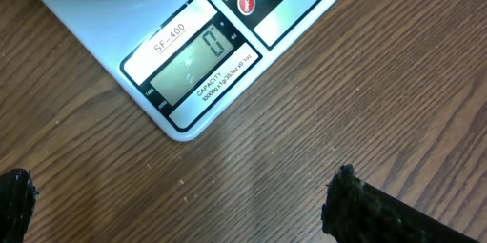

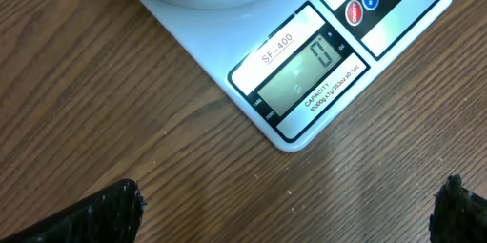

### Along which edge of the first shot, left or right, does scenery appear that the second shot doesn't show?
right

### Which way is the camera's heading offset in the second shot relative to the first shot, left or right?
left

